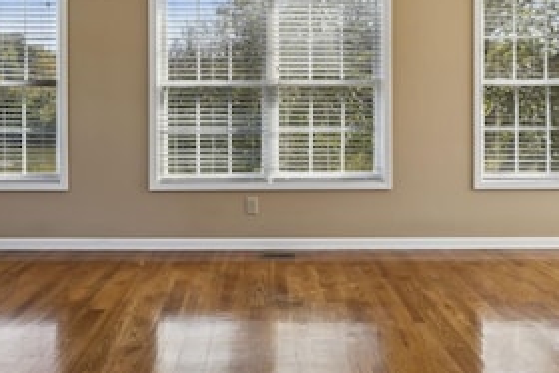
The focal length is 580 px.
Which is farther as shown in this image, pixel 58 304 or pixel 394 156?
pixel 394 156

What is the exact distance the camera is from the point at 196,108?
16.5ft

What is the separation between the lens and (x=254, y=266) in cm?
465

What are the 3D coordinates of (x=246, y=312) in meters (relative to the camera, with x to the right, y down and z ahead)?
(-0.20, 0.73, 3.67)

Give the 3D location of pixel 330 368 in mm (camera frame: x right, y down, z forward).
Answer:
(236, 834, 2933)

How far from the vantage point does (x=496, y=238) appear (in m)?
5.20

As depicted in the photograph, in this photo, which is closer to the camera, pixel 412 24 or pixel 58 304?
pixel 58 304

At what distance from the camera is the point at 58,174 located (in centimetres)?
503

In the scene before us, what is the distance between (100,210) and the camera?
200 inches

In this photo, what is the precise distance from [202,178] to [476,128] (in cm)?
240

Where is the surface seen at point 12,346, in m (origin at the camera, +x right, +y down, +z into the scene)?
(-1.39, 0.81, 3.17)

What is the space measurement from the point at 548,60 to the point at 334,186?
217 cm

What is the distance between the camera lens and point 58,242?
5099 mm

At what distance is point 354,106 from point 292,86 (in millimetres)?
569

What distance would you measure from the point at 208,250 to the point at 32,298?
157cm

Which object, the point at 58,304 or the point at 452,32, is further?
the point at 452,32

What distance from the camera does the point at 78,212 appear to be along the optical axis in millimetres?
5079

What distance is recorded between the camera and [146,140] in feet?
16.4

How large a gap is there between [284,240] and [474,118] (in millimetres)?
1943

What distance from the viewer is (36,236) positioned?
5102 mm

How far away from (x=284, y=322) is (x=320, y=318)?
8.7 inches
